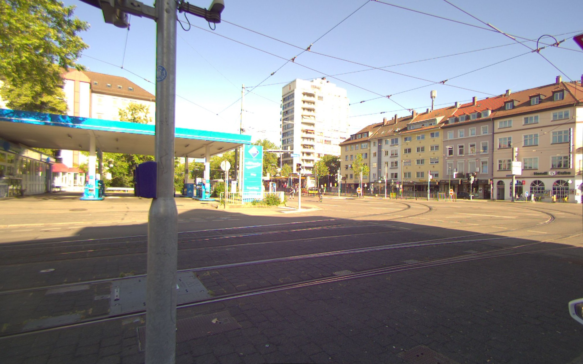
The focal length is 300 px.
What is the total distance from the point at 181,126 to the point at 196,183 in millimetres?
6899

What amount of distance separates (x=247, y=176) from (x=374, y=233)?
41.3 feet

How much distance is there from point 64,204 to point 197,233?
1255 cm

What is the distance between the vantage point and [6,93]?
4175 centimetres

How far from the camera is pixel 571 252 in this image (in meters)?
6.52

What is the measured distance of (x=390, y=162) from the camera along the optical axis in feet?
251

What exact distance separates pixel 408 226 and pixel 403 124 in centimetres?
7001

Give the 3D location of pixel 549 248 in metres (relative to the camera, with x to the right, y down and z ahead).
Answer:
(5.86, 1.43, 6.84)

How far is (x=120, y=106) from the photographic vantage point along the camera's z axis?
182 feet

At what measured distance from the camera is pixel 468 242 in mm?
7435

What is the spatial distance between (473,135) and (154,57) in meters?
66.9

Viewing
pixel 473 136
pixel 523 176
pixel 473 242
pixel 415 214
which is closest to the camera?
pixel 473 242

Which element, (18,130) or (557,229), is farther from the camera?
(18,130)

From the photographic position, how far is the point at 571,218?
13906mm

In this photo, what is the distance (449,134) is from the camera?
203 ft

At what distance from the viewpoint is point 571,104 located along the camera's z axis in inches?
1783

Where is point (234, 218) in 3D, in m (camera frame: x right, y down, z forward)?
(-2.44, 1.36, 12.31)

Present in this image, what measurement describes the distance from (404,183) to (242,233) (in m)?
71.5

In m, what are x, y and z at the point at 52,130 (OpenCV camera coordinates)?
(-16.86, -3.61, 20.85)

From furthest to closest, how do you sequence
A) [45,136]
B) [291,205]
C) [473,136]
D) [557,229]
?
[473,136], [45,136], [291,205], [557,229]

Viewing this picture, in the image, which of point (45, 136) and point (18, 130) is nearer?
point (18, 130)

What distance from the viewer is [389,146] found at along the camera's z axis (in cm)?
7558

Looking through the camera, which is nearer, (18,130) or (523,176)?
(18,130)
